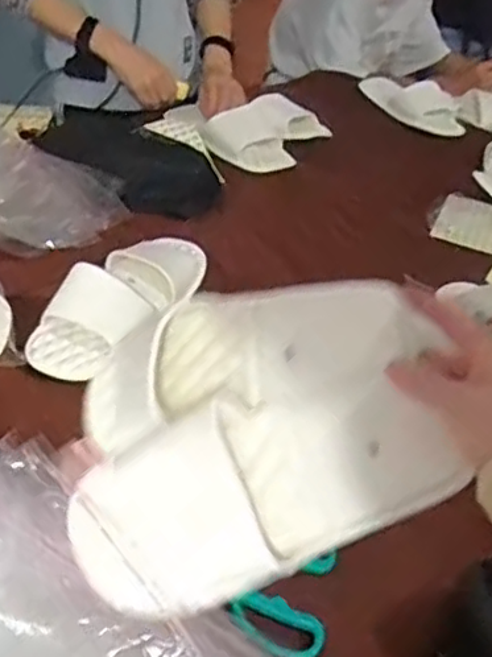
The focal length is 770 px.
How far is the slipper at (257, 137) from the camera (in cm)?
129.6
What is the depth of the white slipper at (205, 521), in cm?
51.3
